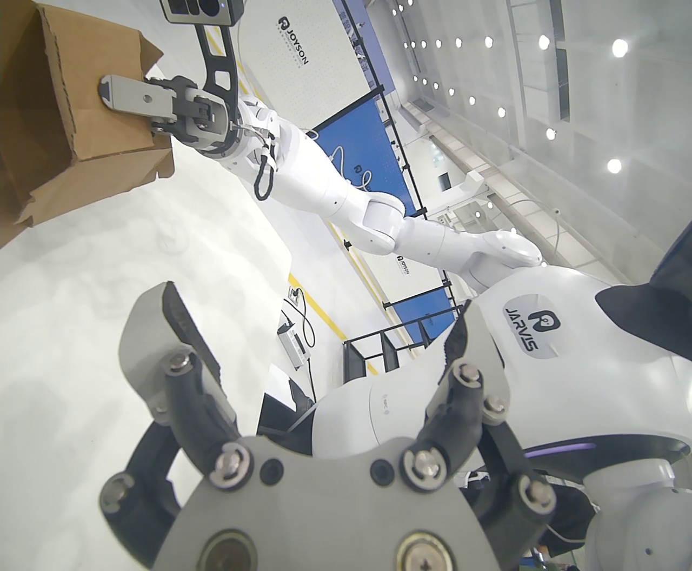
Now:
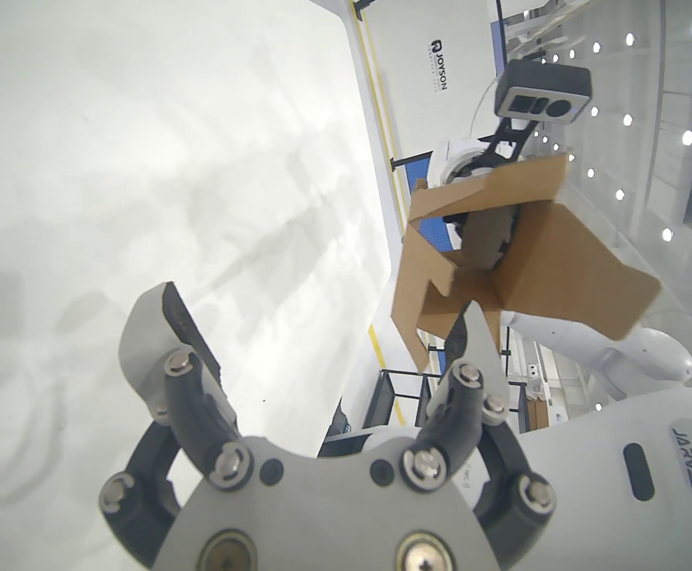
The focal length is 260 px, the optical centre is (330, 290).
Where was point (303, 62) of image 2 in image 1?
hidden
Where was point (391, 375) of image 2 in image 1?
[354, 344]
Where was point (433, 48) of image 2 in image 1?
[282, 26]
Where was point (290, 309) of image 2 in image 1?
hidden
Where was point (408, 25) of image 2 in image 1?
[250, 9]
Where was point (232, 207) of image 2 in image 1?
[59, 270]
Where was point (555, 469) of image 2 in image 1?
[439, 372]
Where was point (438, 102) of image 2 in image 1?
[306, 77]
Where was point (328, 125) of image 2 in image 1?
hidden
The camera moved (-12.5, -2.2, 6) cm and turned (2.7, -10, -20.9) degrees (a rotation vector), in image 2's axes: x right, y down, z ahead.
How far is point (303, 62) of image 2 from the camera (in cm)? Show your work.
In image 1: hidden, so can't triangulate
Depth ≈ 36.8 cm
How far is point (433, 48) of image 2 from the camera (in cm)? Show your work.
In image 1: (282, 26)
Lens distortion: too large to triangulate
Depth ≈ 216.4 cm
